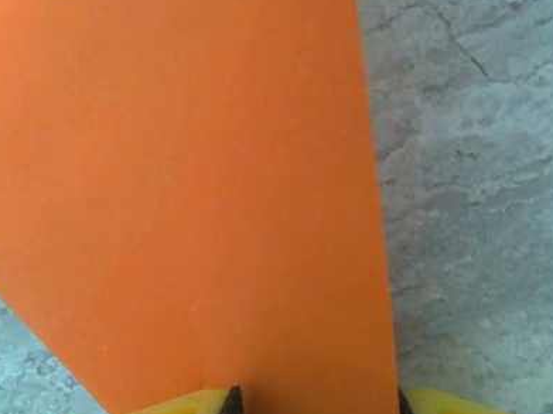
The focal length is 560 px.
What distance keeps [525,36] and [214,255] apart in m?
0.065

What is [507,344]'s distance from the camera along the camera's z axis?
0.094m

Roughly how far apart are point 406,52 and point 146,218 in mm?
55

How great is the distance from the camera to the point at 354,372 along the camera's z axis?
8.8 centimetres

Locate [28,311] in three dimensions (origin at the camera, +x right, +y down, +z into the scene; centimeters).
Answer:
(-5.1, 2.1, 11.6)

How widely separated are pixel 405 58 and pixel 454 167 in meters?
0.021

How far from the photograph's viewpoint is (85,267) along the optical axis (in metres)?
0.108

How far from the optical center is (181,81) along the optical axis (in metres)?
0.095

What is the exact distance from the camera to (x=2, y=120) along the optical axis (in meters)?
0.105

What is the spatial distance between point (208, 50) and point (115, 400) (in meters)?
0.073

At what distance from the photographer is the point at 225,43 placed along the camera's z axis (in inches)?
3.61

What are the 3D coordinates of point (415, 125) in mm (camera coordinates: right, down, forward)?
(25, -15, 98)

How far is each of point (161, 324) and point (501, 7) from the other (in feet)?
0.273

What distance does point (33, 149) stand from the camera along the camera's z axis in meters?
0.105

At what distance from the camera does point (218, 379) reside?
10.0cm

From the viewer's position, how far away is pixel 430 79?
3.82 inches

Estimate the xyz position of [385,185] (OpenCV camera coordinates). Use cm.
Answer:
(2.0, -0.4, 10.0)
